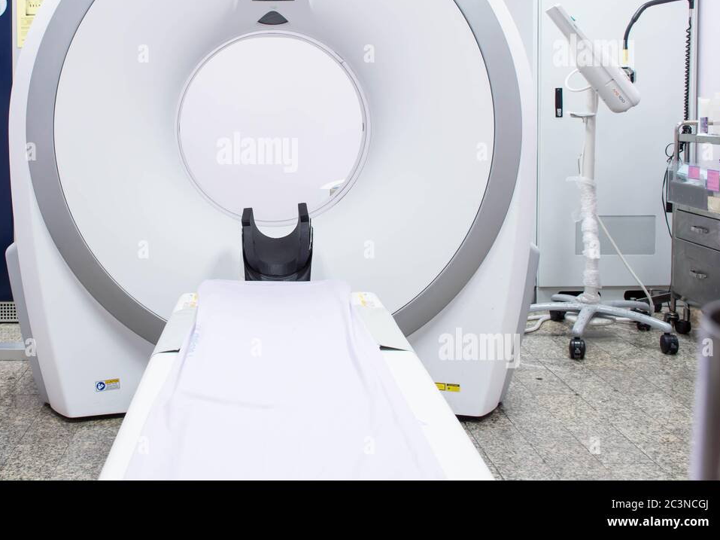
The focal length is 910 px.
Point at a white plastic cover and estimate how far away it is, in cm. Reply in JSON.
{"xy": [281, 395], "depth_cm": 214.5}
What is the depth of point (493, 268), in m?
2.944
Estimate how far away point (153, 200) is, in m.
2.935
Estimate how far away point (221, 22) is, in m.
2.950
